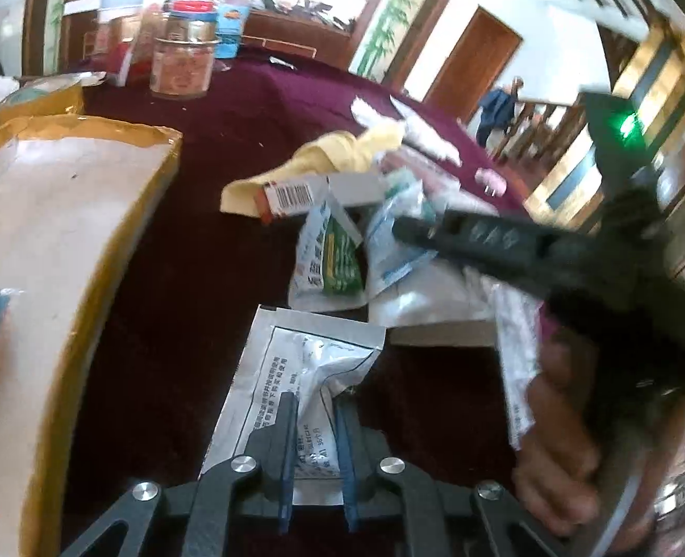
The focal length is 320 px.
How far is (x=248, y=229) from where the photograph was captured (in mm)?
215

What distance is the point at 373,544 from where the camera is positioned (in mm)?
115

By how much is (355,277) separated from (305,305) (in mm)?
40

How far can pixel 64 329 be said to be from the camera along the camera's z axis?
11.7cm

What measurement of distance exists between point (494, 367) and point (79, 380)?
0.887ft

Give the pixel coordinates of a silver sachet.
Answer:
[303, 371]

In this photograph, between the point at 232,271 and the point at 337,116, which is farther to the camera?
the point at 337,116

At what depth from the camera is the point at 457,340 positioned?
0.606ft

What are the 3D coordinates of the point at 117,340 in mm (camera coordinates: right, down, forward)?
(-111, 28, 129)

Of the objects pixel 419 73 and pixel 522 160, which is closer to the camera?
pixel 522 160

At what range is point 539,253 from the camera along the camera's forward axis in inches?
3.67

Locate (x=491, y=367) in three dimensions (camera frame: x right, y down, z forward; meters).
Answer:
(0.119, 0.067, 0.227)

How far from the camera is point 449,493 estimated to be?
0.219 feet

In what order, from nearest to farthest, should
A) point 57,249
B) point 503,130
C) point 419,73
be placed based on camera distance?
point 57,249 < point 503,130 < point 419,73

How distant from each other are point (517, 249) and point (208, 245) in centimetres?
17.3

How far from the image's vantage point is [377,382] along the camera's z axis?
0.178 meters

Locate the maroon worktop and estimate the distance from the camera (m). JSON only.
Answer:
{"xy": [194, 272], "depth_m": 0.175}

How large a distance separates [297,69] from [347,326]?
633 millimetres

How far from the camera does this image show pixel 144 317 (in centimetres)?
14.4
